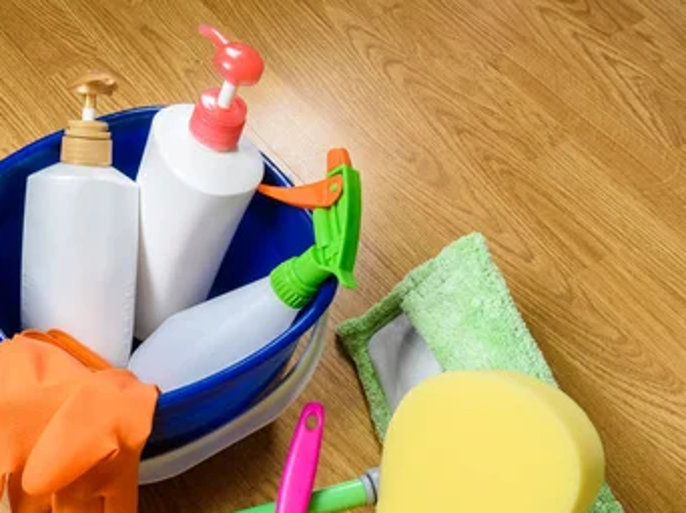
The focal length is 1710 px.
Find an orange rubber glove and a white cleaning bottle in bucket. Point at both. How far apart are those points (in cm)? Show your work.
Orange rubber glove: pixel (61, 439), depth ≈ 111.1 cm
White cleaning bottle in bucket: pixel (193, 187), depth ≈ 116.1 cm
Difference in the image plane ≈ 19.1 cm
Depth difference = 116.1 - 111.1 = 5.0 cm
Total distance = √(difference in the image plane² + depth difference²) = √(19.1² + 5.0²) = 19.7 cm
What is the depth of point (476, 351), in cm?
122.2
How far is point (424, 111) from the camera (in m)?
1.558
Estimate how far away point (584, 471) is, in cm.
109.6
